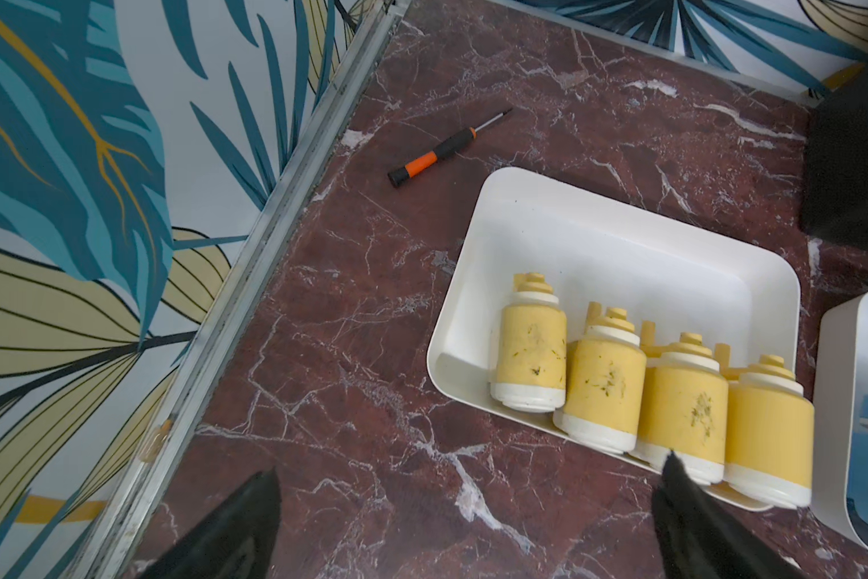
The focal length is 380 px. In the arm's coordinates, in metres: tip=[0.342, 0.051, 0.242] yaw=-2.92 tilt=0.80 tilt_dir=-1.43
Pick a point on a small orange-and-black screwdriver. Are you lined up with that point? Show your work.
Small orange-and-black screwdriver: at (451, 146)
Going straight down, the gripper lands at: (441, 430)
Gap right in the picture ≈ 0.007 m
Gap up in the picture ≈ 0.240 m
Picture right, in the arm's axes = (cos(yaw), sin(yaw)) = (cos(-2.92), sin(-2.92)) = (-0.976, -0.220)
Picture up, in the arm's axes = (-sin(yaw), cos(yaw)) = (0.220, -0.976)
Move = gap right · picture right + gap up · picture up = 0.007 · (-0.976, -0.220) + 0.240 · (0.220, -0.976) = (0.046, -0.236) m
New position = tip + move = (0.342, 0.051) + (0.046, -0.236) = (0.388, -0.185) m
Length of the move = √(0.046² + (-0.236)²) = 0.240 m
Lined up (within 0.02 m)? 0.240 ≥ 0.02, so no
